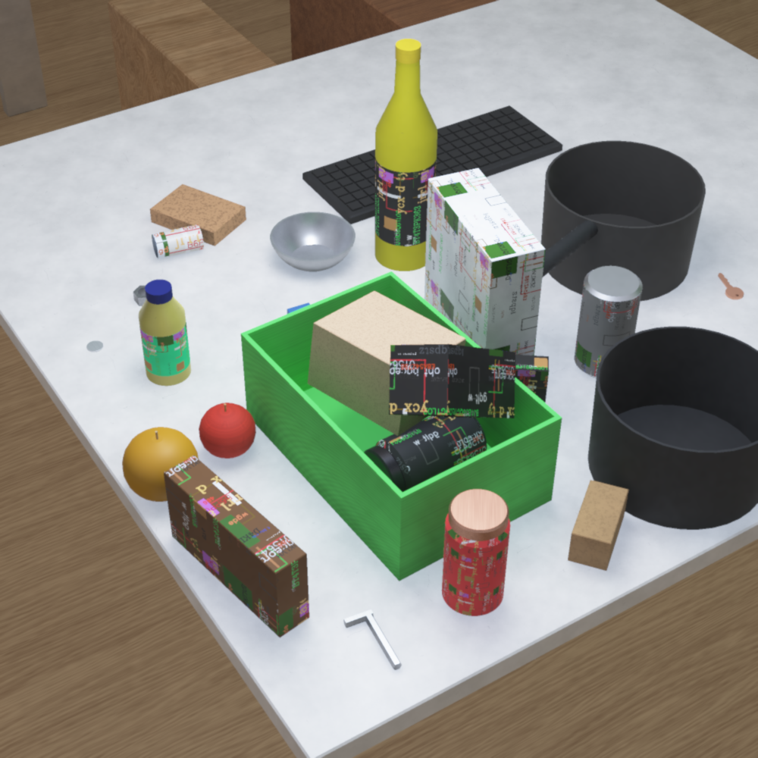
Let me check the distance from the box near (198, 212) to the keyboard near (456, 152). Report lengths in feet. 1.3 feet.
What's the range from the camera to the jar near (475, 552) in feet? 4.3 feet.
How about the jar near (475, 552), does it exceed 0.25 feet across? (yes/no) No.
